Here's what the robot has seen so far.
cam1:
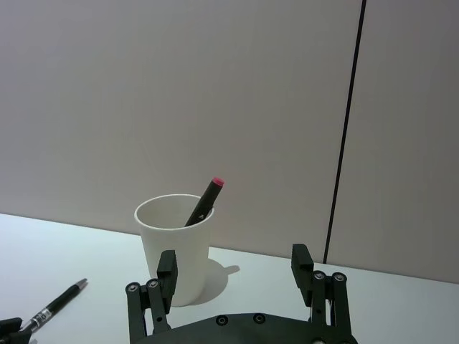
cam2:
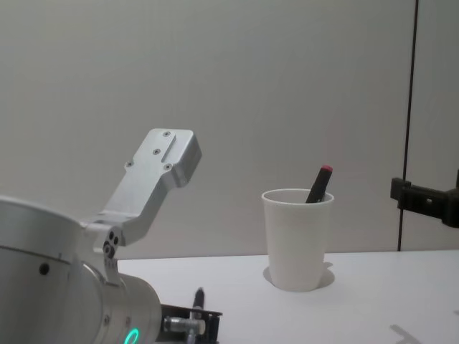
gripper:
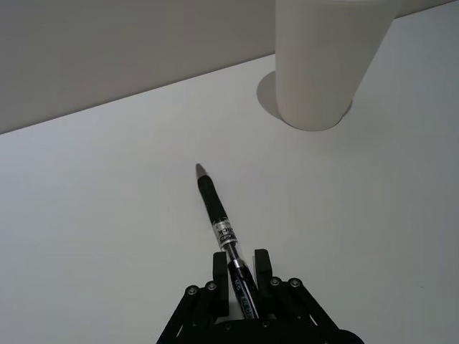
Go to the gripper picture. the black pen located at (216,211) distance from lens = 19.2 centimetres.
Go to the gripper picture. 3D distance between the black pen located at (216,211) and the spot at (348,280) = 9.5 centimetres.
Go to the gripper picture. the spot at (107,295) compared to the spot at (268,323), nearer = The spot at (268,323).
